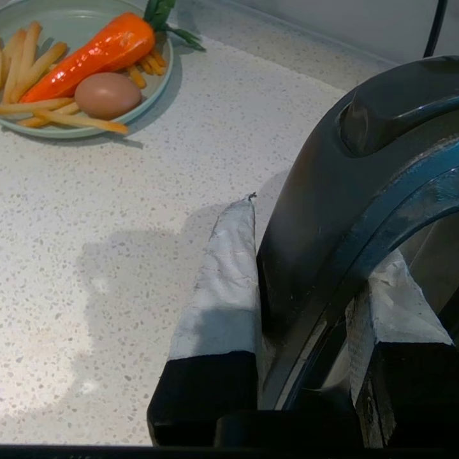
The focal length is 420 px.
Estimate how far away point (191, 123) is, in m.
0.426
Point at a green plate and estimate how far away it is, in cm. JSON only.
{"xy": [72, 20], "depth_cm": 44.5}
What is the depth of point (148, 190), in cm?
38.2
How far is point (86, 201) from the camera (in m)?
0.368
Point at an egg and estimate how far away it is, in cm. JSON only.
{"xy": [109, 94], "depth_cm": 38.0}
